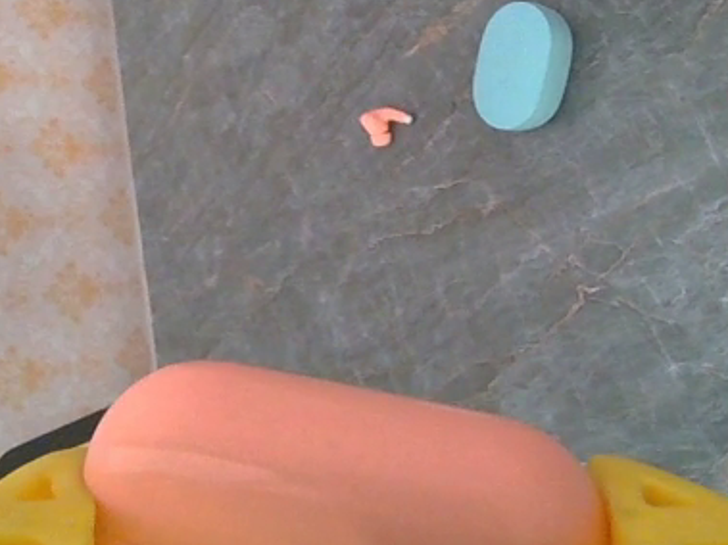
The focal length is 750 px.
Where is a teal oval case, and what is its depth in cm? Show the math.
Location: (525, 68)
Edges: (510, 132), (535, 4)
Size in pixels = sqrt((535 - 510)^2 + (132 - 4)^2) = 130 px
Actual size ≈ 5.9 cm
Depth = focal length * actual size / size in pixels = 750 * 5.9 / 130 = 34.0 cm
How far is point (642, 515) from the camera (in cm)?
7.5
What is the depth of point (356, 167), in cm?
46.5
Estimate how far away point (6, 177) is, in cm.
70.5
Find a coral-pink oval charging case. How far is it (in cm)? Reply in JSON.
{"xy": [348, 530], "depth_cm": 7.1}
